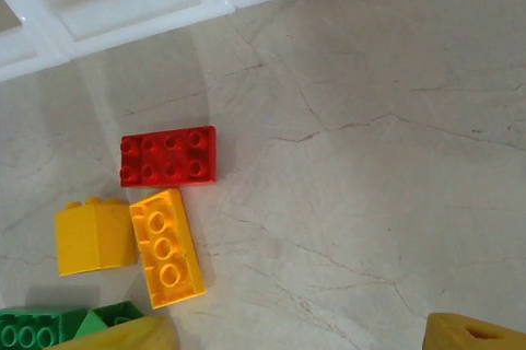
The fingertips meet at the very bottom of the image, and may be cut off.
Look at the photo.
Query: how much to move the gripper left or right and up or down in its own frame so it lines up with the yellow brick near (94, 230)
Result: left: 4.5 inches, then down: 2.5 inches
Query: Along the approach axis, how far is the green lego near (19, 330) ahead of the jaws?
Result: 5.3 inches
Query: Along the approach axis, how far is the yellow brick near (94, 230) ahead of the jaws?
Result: 5.5 inches
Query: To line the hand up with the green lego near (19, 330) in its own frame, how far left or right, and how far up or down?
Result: left: 7.0 inches, then down: 5.5 inches
